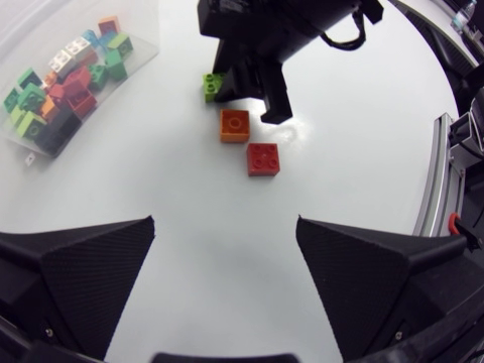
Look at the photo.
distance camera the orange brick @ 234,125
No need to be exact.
26 centimeters, roughly.
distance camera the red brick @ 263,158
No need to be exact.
24 centimeters, roughly.
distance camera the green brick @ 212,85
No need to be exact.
27 centimeters, roughly.
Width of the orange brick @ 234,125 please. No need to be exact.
Best guess: 3 centimeters.
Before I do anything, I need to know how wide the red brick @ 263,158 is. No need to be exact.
Maybe 3 centimeters.
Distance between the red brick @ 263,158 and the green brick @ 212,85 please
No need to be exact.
Best guess: 11 centimeters.
